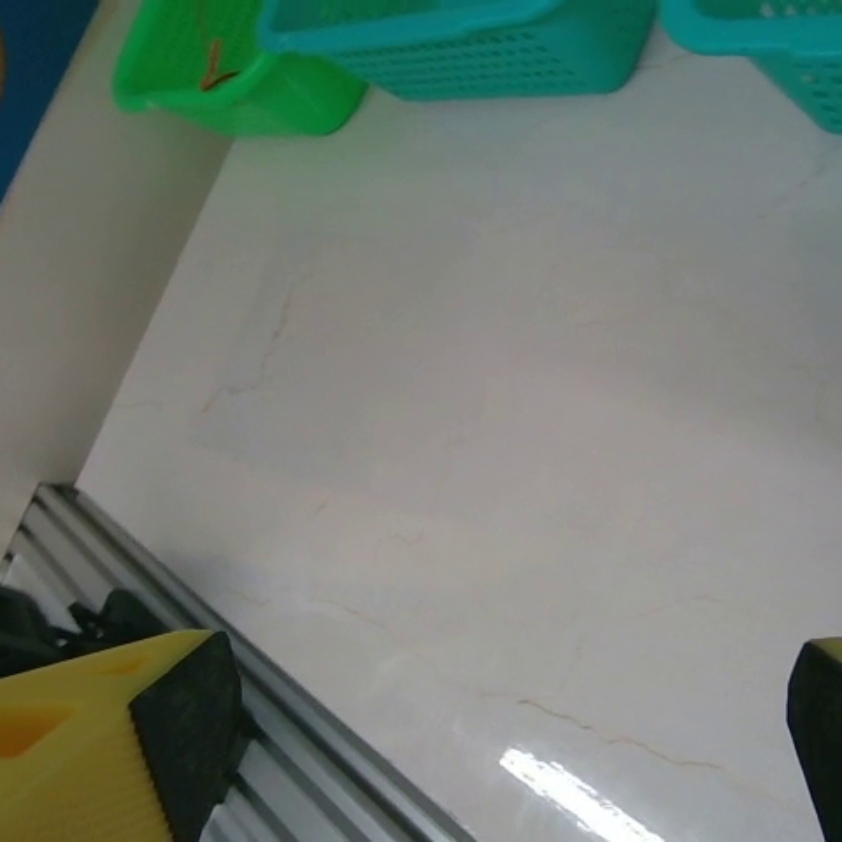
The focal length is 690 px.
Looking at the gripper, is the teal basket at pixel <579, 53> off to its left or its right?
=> Right.
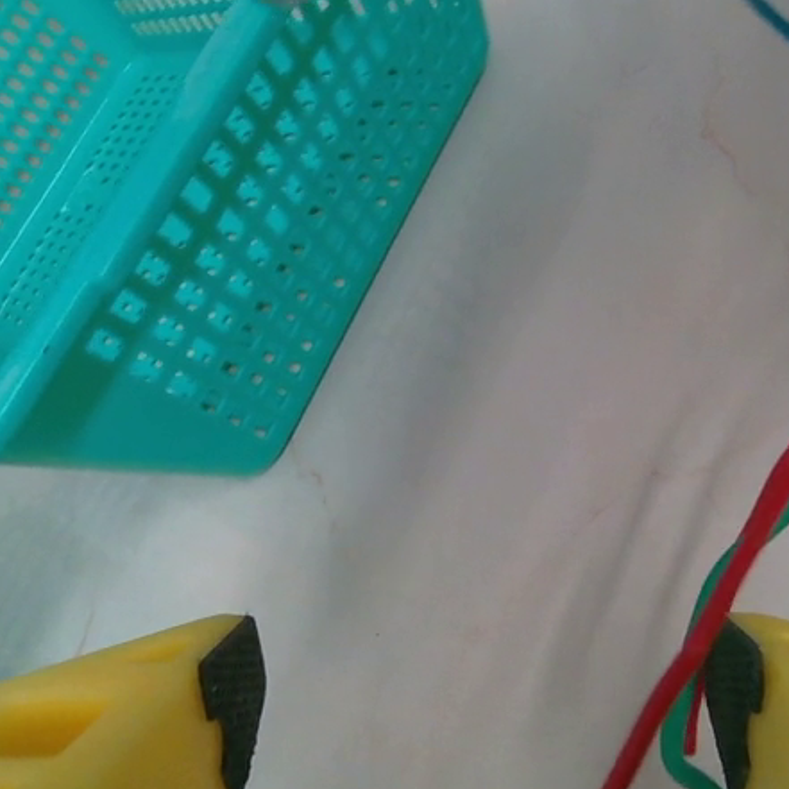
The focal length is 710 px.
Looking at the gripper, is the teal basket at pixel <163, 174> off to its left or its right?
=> Left.
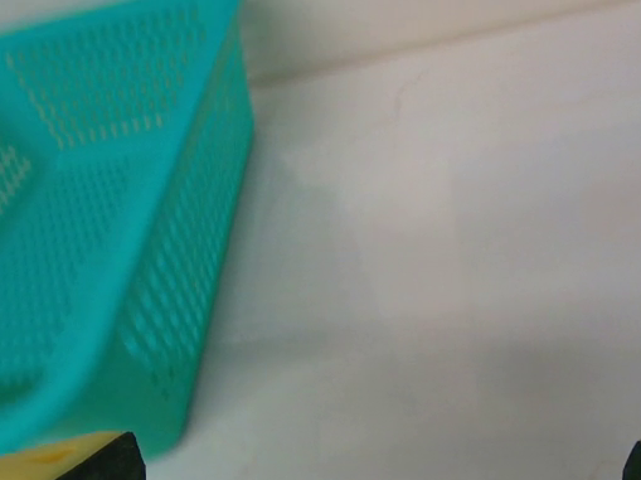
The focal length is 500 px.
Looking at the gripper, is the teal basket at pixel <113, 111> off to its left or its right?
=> Left.
